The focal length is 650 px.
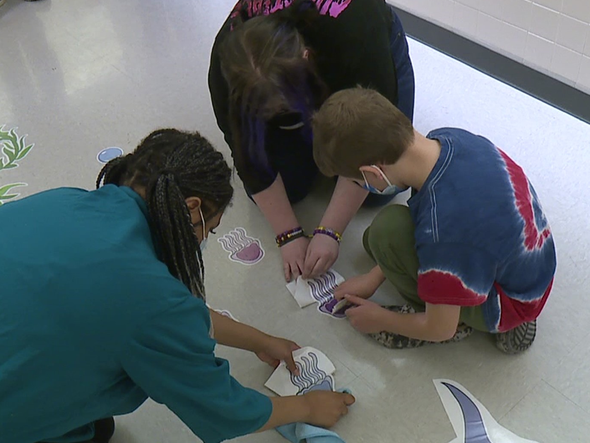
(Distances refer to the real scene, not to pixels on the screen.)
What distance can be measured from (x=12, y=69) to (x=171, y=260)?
78.2 inches

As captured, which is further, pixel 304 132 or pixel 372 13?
pixel 304 132

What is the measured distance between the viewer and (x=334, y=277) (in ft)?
5.64

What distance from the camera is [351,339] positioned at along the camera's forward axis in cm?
157

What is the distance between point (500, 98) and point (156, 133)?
4.96 ft

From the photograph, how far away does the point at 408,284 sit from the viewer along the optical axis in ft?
4.91

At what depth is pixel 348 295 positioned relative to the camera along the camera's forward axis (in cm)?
159

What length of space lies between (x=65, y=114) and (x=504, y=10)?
1.63 metres

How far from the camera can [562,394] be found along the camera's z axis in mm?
1408

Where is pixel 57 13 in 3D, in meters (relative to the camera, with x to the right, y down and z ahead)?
(-1.11, -0.97, 3.09)

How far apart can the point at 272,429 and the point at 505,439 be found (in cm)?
50

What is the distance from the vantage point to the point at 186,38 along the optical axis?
2.77 metres

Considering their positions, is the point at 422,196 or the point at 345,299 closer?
the point at 422,196

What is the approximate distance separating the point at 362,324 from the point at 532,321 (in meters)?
0.39

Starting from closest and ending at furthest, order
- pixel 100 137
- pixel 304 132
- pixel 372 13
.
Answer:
pixel 372 13 → pixel 304 132 → pixel 100 137

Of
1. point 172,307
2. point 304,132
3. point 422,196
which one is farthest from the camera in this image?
point 304,132

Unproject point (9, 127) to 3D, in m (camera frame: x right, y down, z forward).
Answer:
(-1.02, -0.34, 2.38)

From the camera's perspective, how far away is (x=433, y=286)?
124cm

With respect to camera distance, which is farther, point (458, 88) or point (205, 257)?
point (458, 88)

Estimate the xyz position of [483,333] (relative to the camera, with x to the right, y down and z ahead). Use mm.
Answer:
(457, 270, 1550)

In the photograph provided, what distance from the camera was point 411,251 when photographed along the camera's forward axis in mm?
1394

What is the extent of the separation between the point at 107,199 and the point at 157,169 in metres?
0.09

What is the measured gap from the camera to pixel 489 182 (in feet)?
3.95
